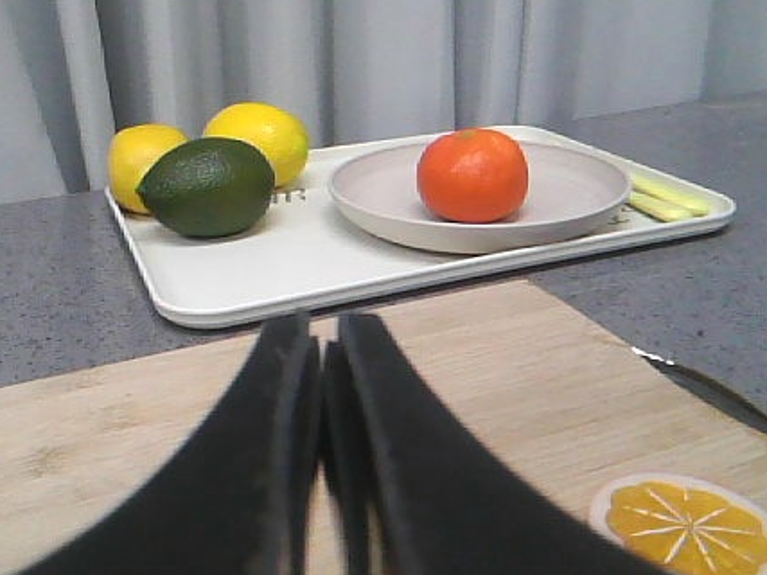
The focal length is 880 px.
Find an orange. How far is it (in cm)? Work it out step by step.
Location: (473, 169)
Opposite edges: (417, 175), (527, 175)
Size in pixels = 527 − 417 = 110 px
Actual size ≈ 6.8 cm
Depth = focal length × actual size / size in pixels = 880 × 6.8 / 110 = 54.4 cm
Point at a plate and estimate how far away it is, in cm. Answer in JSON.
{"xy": [577, 189], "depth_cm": 62.0}
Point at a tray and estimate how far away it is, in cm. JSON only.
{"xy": [306, 259], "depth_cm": 53.1}
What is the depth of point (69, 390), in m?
0.373
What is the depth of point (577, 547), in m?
0.062
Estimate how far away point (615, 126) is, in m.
0.814
